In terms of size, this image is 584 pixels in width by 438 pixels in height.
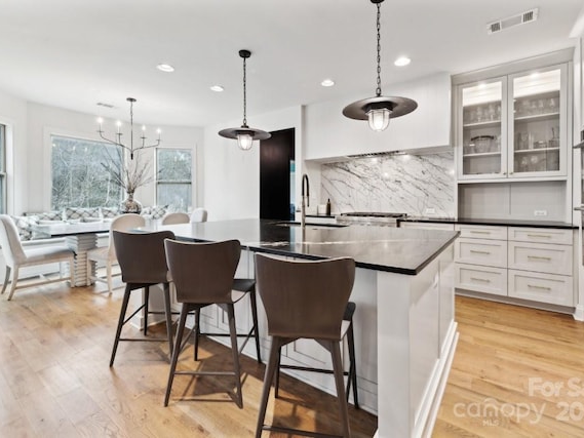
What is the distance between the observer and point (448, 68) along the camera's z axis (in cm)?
343

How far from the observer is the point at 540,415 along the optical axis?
155cm

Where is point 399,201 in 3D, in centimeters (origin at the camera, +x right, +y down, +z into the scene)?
(161, -26, 442)

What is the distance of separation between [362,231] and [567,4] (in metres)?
2.41

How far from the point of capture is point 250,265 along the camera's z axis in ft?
7.38

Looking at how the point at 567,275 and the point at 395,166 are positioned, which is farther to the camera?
the point at 395,166

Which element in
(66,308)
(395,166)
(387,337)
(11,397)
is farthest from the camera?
(395,166)

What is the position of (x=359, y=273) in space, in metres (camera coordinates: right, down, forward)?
(0.37, 0.29, 1.62)

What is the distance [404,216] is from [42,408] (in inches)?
155

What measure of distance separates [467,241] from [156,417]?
3.32 metres

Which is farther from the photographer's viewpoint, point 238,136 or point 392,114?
point 238,136

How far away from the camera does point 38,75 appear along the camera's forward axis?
391cm

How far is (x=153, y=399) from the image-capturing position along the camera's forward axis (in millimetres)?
1788

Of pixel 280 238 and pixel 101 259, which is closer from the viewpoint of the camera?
pixel 280 238

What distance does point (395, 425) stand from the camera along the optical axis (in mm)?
1275

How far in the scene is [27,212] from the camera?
497 cm

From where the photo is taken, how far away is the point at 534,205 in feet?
11.4

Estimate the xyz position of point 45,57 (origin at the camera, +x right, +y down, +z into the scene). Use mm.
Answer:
(-2664, -1748, 3420)

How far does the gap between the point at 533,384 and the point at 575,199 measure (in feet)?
7.09

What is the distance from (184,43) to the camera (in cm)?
302

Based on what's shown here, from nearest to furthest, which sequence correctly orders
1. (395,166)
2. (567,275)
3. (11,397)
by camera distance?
(11,397) → (567,275) → (395,166)

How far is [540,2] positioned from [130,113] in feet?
18.8

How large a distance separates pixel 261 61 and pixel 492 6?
220 cm
